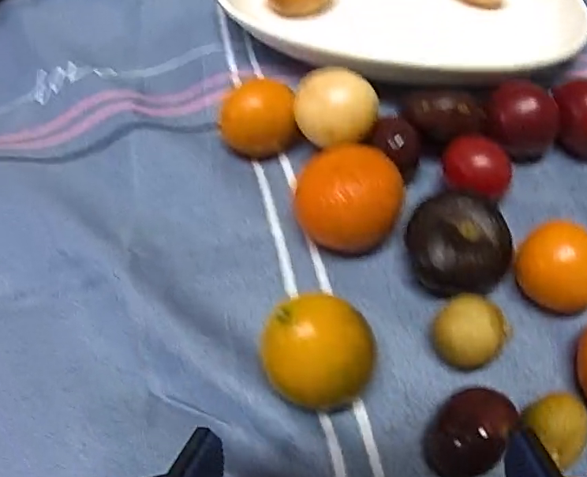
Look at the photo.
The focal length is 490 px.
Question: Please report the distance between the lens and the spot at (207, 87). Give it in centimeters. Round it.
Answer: 27 centimeters.

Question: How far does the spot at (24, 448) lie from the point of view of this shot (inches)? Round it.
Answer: 6 inches.

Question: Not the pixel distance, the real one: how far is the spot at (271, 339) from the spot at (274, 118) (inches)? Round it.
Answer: 4 inches.

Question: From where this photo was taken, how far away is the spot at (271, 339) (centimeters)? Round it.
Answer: 15 centimeters.

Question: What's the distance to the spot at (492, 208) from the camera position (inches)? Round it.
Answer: 7 inches.

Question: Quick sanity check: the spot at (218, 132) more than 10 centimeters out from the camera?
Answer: Yes.

